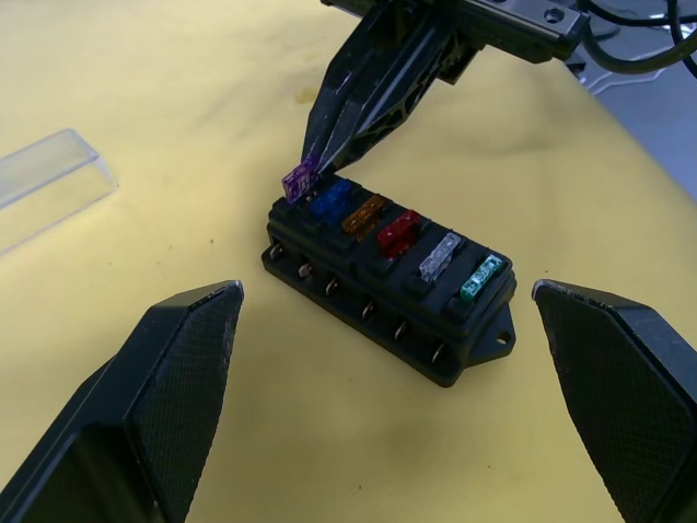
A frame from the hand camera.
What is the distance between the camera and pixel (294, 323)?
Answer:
roughly 17.5 centimeters
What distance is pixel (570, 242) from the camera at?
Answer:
roughly 19.5 centimeters
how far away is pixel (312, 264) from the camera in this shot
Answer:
roughly 17.2 centimeters
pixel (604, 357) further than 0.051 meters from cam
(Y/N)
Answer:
Y
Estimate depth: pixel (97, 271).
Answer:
roughly 18.3 centimeters
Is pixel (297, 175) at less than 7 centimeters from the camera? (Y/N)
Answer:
N
